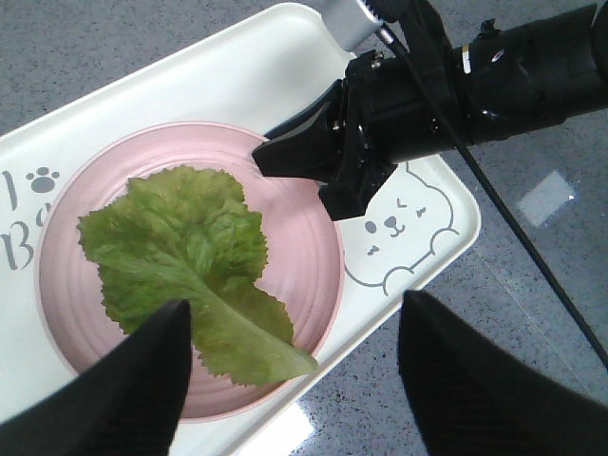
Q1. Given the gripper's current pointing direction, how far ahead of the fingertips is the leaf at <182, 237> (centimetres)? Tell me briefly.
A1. Approximately 19.1 cm.

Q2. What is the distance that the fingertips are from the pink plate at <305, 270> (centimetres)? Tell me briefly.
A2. approx 23.6 cm

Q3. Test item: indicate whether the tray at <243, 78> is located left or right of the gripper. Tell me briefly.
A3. Confirmed: left.

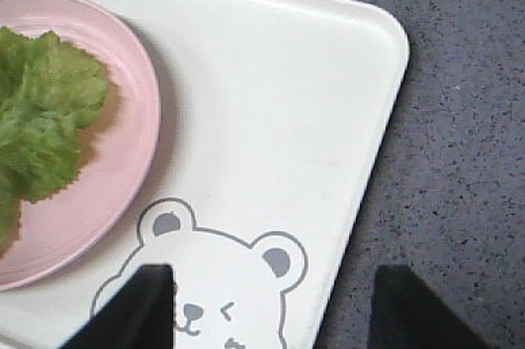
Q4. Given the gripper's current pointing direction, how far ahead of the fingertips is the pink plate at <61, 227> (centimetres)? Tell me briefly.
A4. Approximately 25.7 cm.

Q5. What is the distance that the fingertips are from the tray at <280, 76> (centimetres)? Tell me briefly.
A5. approx 31.0 cm

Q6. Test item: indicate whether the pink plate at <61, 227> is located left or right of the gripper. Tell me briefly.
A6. Confirmed: left.

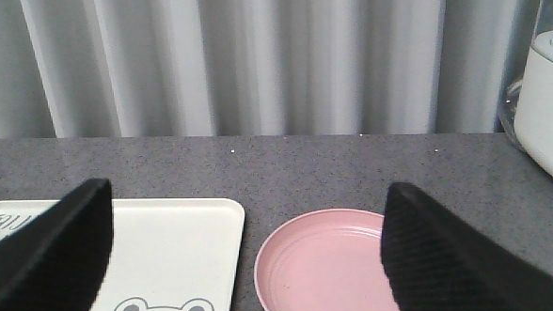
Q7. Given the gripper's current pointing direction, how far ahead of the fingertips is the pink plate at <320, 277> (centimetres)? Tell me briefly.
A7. Approximately 29.7 cm.

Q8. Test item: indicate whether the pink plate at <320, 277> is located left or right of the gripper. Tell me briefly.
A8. Confirmed: right.

